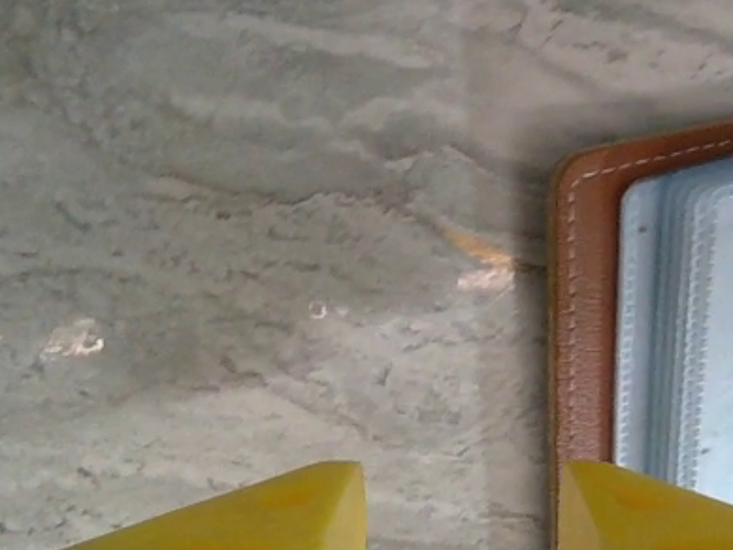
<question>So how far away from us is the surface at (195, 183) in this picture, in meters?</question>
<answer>0.098 m</answer>
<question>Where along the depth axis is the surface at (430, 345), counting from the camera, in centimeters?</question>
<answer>11.6 cm</answer>
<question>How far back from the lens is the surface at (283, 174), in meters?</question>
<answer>0.099 m</answer>
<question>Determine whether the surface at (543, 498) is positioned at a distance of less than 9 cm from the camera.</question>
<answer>Nope</answer>
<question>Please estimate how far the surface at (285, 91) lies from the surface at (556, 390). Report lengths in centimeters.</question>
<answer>6.1 cm</answer>
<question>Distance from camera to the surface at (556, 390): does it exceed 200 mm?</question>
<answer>Nope</answer>
